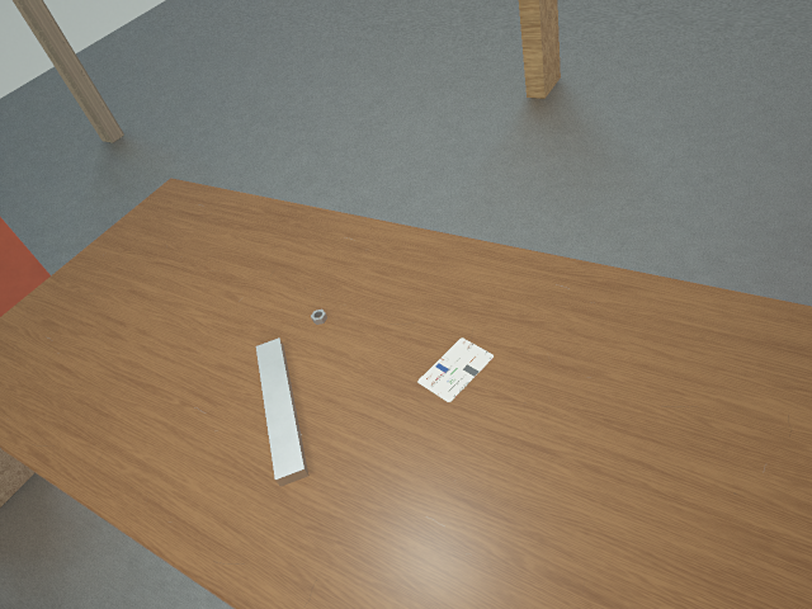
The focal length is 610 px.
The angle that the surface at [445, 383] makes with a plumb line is 90°.
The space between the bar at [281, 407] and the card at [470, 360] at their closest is 6 inches.
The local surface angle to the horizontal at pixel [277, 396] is 0°.
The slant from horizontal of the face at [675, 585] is 0°.
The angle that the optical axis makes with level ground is 44°.
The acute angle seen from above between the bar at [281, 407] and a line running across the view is 74°.
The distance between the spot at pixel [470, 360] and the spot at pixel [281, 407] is 9 inches.
